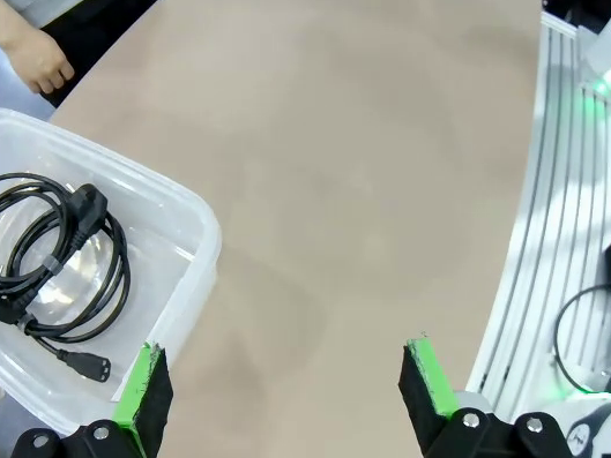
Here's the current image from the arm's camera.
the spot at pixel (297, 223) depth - 16.8 inches.
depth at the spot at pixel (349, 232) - 16.7 inches.
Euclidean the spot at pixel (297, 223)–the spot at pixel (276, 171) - 2.6 inches.
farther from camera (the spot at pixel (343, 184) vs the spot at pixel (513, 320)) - The spot at pixel (513, 320).
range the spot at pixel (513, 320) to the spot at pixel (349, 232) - 11.9 inches.
